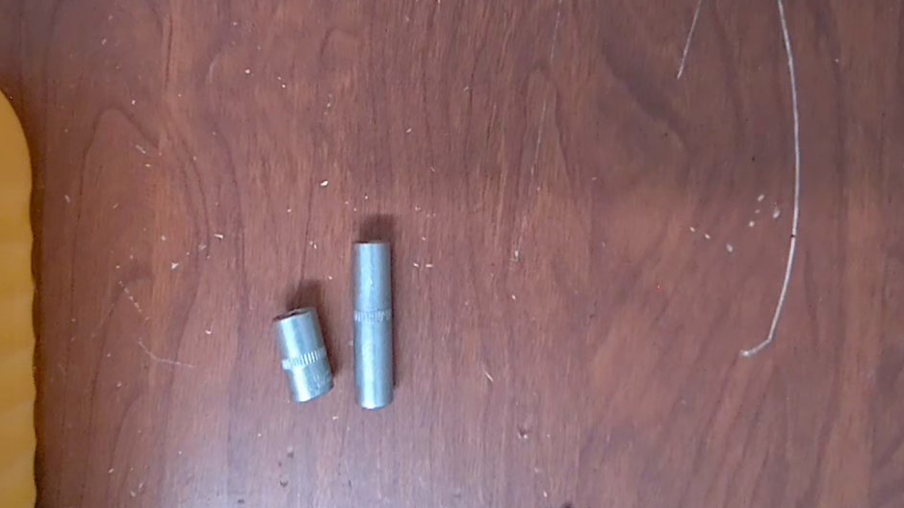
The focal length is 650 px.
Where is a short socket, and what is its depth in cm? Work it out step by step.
Location: (301, 337)
Edges: (292, 312), (314, 398)
Size in the image = sqrt((314 - 292)^2 + (398 - 312)^2) = 89 px
True size ≈ 2.5 cm
Depth = focal length * true size / size in the image = 650 * 2.5 / 89 = 18.3 cm
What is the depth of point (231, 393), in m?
0.206
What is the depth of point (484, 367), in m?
0.199
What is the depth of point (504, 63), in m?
0.197
